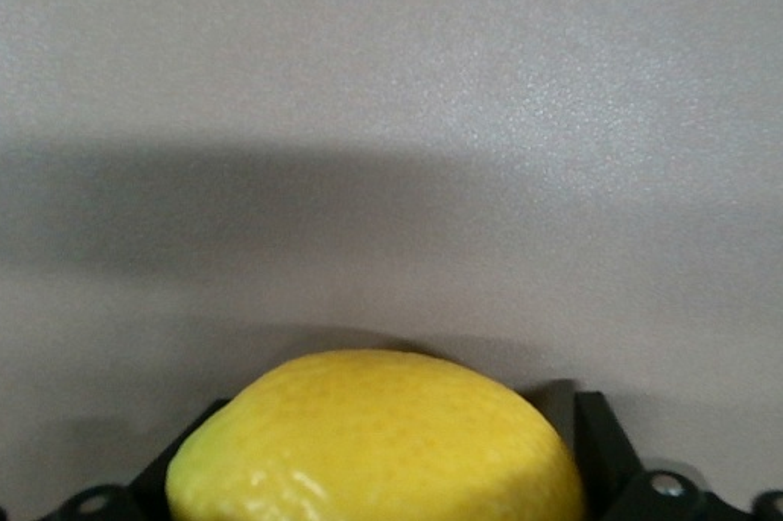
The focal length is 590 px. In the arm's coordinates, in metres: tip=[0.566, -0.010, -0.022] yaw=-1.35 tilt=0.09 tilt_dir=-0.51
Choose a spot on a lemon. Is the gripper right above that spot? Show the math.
Lemon: at (377, 456)
Where the gripper would land: (410, 404)
Error right in the picture ≈ -0.006 m
Error up in the picture ≈ 0.015 m, ignoring height (the point only appears below the landing spot because of the viewpoint)
Picture right, in the arm's axes = (cos(yaw), sin(yaw)) = (cos(-1.35), sin(-1.35)) = (0.219, -0.976)
Picture up, in the arm's axes = (-sin(yaw), cos(yaw)) = (0.976, 0.219)
Move = error right * picture right + error up * picture up = -0.006 * (0.219, -0.976) + 0.015 * (0.976, 0.219) = (0.013, 0.009) m
New position = tip + move = (0.566, -0.010) + (0.013, 0.009) = (0.579, -0.001) m
Distance to move = sqrt(0.013^2 + 0.009^2) = 0.016 m
Lined up (within 0.02 m)? 0.016 < 0.02, so yes
